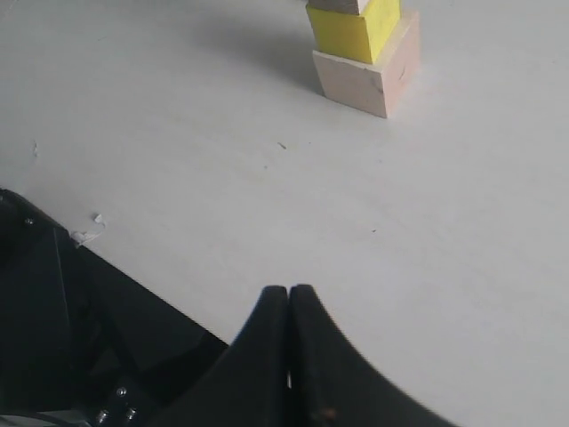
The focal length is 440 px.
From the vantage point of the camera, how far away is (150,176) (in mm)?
551

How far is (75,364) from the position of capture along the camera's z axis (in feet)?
1.626

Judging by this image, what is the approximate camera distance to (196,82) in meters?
0.592

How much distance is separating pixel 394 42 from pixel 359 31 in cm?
5.2

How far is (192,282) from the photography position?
475mm

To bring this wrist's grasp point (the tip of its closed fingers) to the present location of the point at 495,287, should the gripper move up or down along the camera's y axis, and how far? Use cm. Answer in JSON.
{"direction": "down", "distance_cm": 4.5}

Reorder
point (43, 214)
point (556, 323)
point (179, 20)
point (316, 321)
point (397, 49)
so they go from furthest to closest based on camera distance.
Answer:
point (179, 20) → point (43, 214) → point (397, 49) → point (556, 323) → point (316, 321)

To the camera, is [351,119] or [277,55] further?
[277,55]

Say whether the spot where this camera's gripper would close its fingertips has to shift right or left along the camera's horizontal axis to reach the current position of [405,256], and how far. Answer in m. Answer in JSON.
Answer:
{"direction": "right", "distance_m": 0.115}

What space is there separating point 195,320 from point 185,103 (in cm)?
28.4

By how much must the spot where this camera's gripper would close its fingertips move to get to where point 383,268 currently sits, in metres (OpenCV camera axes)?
(0.094, 0.034, 0.299)

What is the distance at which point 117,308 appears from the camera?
1.629 ft

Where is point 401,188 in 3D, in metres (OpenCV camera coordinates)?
(0.120, -0.009, 0.445)

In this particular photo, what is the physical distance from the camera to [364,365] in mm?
80

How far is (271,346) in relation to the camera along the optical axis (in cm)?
8.5

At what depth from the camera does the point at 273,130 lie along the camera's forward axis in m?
0.523

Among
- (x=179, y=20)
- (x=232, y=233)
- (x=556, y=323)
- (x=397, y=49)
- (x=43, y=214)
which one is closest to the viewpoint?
(x=556, y=323)

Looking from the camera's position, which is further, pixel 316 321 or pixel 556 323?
pixel 556 323

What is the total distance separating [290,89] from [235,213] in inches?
6.68

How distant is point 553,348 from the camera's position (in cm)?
35.3

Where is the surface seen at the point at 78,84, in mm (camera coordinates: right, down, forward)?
(-305, -169, 660)

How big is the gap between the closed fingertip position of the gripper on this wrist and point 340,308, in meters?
0.309

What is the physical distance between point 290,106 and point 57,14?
0.489 meters

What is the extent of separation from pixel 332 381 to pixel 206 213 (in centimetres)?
44.2

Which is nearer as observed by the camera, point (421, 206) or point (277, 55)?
point (421, 206)

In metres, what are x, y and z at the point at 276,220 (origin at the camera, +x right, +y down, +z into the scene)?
(-0.007, 0.025, 0.474)

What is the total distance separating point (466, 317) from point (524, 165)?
0.156 m
